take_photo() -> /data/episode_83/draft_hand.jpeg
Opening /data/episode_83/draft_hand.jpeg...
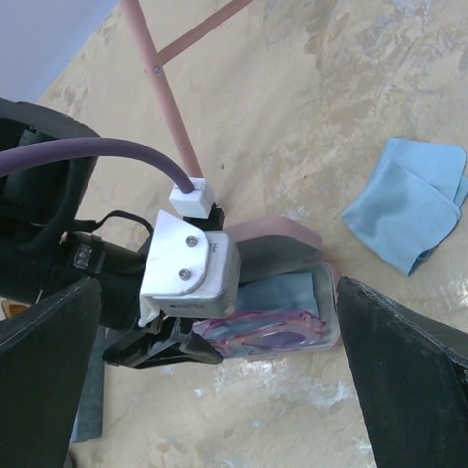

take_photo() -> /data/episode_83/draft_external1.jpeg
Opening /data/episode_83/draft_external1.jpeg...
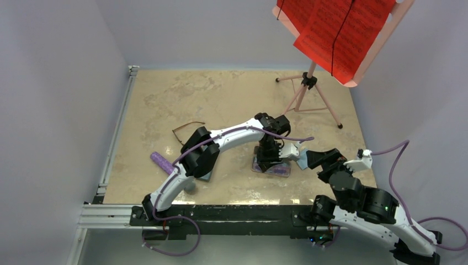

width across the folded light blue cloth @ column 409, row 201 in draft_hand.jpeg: 6.5 cm
